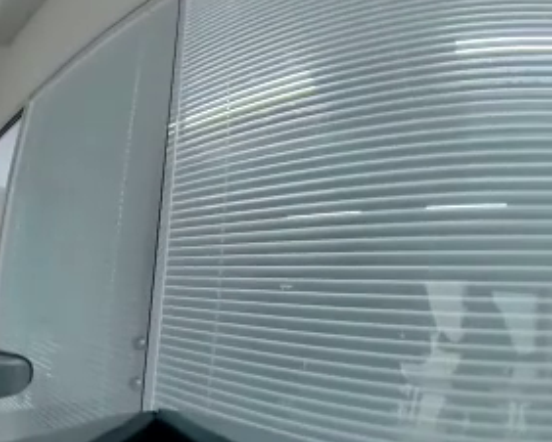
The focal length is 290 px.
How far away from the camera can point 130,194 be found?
29.20 inches

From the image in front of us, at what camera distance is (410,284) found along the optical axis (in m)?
0.473

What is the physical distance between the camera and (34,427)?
0.654 m

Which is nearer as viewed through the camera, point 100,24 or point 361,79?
point 361,79

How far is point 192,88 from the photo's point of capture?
2.479 feet

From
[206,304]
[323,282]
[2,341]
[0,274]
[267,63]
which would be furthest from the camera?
[0,274]

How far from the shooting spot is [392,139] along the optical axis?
21.41 inches

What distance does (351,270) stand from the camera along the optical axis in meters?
0.509

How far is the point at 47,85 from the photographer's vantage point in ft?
3.959

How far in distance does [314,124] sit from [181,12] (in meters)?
0.680

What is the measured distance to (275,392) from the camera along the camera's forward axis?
48.6 cm

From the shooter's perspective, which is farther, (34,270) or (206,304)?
(34,270)

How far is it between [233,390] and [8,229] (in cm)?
133.3

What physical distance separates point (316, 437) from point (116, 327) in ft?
1.749

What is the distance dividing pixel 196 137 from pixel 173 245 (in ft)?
0.891

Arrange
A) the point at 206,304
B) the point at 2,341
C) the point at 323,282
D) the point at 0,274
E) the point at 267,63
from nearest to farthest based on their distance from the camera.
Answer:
the point at 323,282
the point at 206,304
the point at 267,63
the point at 2,341
the point at 0,274

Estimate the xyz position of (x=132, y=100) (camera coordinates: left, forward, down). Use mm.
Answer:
(432, 851, -404)

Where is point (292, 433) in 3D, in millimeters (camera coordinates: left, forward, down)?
(-52, 454, 365)

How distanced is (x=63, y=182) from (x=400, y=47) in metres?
1.083

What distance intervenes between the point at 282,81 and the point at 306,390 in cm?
62.4

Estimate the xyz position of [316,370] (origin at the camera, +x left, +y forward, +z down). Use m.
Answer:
(-0.079, 0.478, 0.248)

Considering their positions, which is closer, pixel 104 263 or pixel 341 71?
pixel 341 71

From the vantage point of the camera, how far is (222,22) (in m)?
0.787
